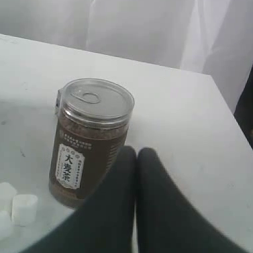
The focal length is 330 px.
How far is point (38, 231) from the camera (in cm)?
32.3
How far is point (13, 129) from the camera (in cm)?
45.3
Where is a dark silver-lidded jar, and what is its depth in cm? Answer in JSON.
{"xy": [87, 137], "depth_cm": 31.3}
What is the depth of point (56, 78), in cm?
60.9
